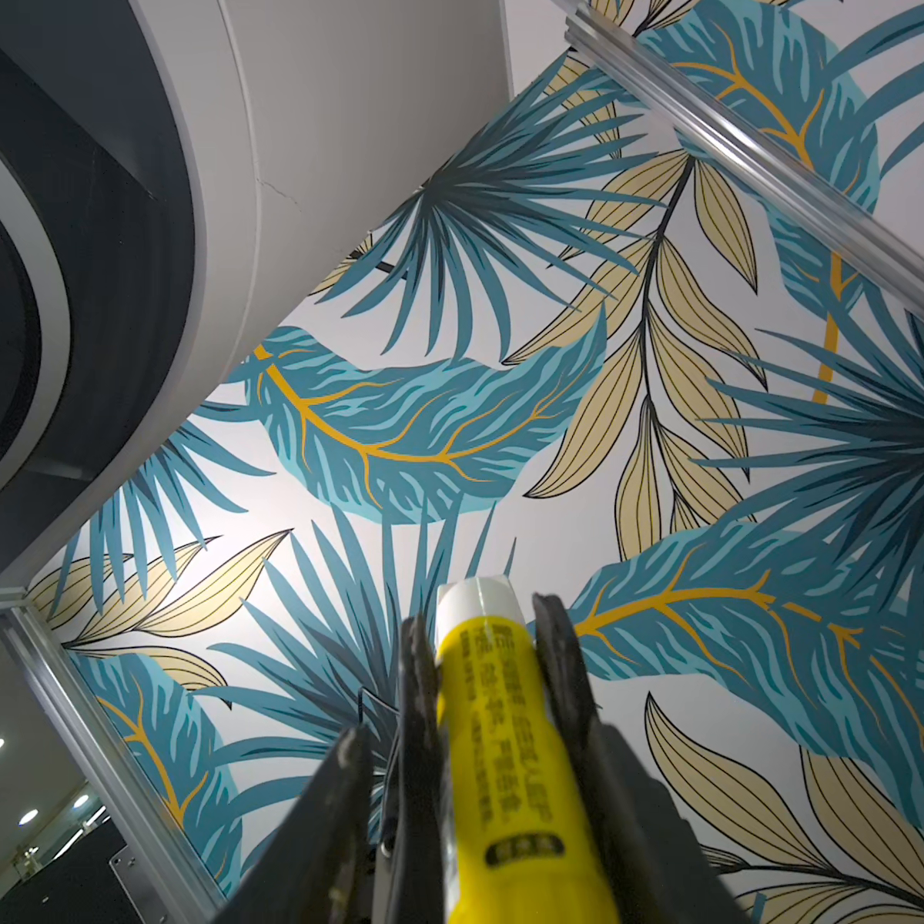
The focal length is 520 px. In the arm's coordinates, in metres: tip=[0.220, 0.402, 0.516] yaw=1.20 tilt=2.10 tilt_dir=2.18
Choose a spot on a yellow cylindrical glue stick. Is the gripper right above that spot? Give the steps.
Yellow cylindrical glue stick: pixel (524, 871)
Spot straight below the gripper: (477, 750)
Offset right in the picture ≈ -0.002 m
Offset up in the picture ≈ -0.025 m
Picture right, in the arm's axes = (cos(yaw), sin(yaw)) = (cos(1.20), sin(1.20)) = (0.362, 0.932)
Picture up, in the arm's axes = (-sin(yaw), cos(yaw)) = (-0.932, 0.362)
Move = offset right * picture right + offset up * picture up = -0.002 * (0.362, 0.932) + (-0.025) * (-0.932, 0.362) = (0.023, -0.011) m
Target = tip + move = (0.220, 0.402) + (0.023, -0.011) = (0.243, 0.391) m
Distance to move = sqrt(0.023^2 + (-0.011)^2) = 0.025 m
Lined up (within 0.02 m)? 0.025 >= 0.02, so no
